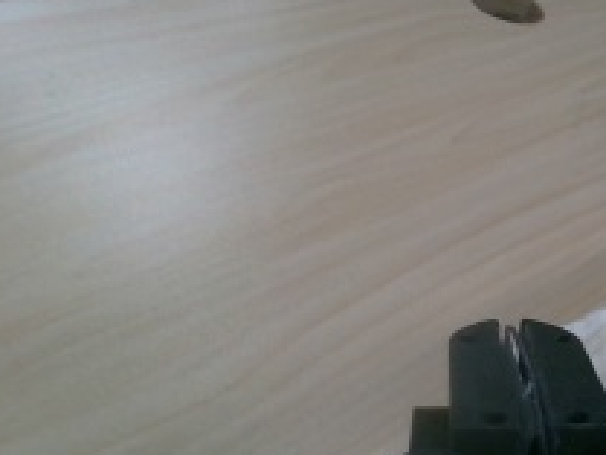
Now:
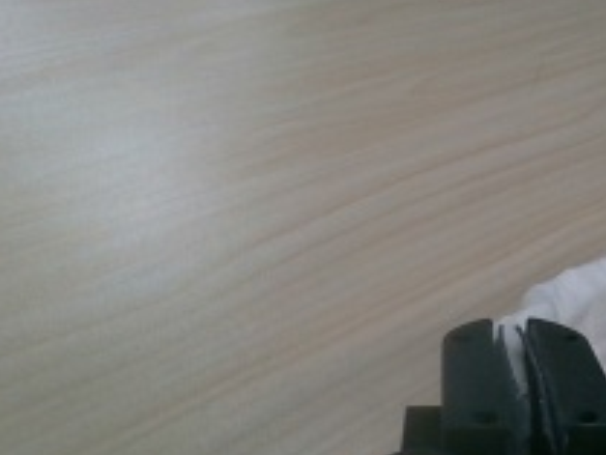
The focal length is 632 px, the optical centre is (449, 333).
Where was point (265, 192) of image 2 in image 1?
[314, 262]
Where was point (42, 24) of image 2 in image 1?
[83, 74]
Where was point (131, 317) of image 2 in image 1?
[191, 410]
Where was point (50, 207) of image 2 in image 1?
[104, 286]
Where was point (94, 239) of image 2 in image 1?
[149, 321]
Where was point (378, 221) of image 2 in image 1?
[428, 292]
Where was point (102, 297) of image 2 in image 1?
[161, 388]
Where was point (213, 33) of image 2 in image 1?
[252, 77]
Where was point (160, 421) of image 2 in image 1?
out of view
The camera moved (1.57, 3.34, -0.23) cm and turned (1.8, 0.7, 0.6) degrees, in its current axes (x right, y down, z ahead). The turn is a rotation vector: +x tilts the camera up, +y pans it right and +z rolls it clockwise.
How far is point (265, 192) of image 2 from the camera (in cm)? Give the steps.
Same point in image 1: (314, 262)
Lens distortion: small
Corrected for the turn = (314, 262) rotated by (-1.8, -0.7, -0.6) degrees = (306, 283)
Shift in y = 283 - 192 = 91 px
Pixels from centre = 283 - 333 = -50 px
Depth = (focal length * move down - pixels from centre * move ahead) / shift = (632 * 3.34 - (-50) * (-0.23)) / 91 = (2110.88 - 11.5) / 91 = 2099.38 / 91 = 23.1 cm
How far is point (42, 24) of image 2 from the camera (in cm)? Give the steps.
Same point in image 1: (83, 74)
Lens distortion: small
Corrected for the turn = (83, 74) rotated by (-1.8, -0.7, -0.6) degrees = (75, 99)
Shift in y = 99 - 24 = 75 px
Pixels from centre = 99 - 333 = -234 px
Depth = (focal length * move down - pixels from centre * move ahead) / shift = (632 * 3.34 - (-234) * (-0.23)) / 75 = (2110.88 - 53.82) / 75 = 2057.06 / 75 = 27.4 cm
